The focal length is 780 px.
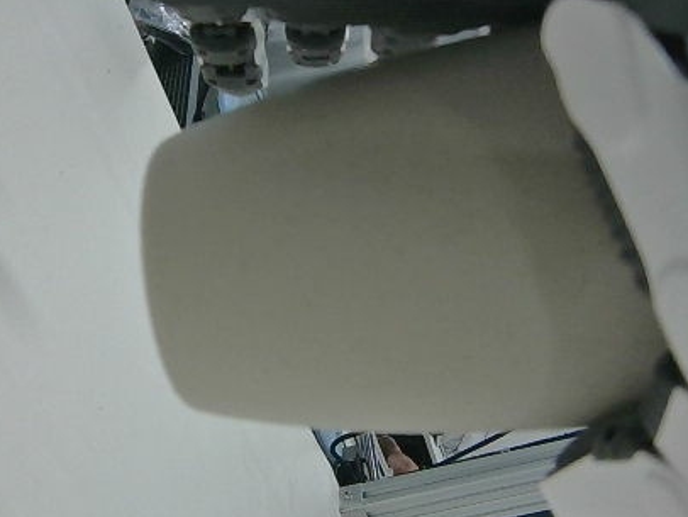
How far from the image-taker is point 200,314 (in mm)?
124

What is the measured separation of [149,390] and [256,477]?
0.566 ft

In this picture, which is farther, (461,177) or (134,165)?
(134,165)

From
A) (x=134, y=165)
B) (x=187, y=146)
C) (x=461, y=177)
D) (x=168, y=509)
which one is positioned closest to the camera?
(x=461, y=177)

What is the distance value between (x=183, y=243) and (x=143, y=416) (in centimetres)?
30.8

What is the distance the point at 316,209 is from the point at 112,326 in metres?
0.309

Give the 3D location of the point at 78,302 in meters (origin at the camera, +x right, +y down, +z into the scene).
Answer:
(-0.126, 0.021, 0.370)

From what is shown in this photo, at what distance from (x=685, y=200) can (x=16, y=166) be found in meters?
0.323

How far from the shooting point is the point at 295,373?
0.121m

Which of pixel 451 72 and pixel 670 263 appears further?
pixel 451 72

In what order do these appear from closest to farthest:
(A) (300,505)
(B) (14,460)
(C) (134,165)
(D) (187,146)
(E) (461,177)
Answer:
1. (E) (461,177)
2. (D) (187,146)
3. (B) (14,460)
4. (C) (134,165)
5. (A) (300,505)

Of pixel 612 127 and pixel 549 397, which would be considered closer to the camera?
pixel 612 127

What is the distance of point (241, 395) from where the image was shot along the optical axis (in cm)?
12.9

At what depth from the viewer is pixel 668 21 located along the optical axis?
0.071 metres

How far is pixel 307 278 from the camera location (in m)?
0.115

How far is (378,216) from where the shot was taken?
0.365ft

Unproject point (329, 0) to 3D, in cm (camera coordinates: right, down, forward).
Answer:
(-0.2, -3.1, 9.3)

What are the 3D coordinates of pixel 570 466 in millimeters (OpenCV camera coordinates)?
(32, 30, 115)

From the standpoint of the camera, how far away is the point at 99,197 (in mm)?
420

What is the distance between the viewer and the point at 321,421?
13.1 cm

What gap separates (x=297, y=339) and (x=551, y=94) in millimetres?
51

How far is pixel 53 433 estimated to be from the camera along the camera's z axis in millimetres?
322

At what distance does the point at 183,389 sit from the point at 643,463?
0.238ft
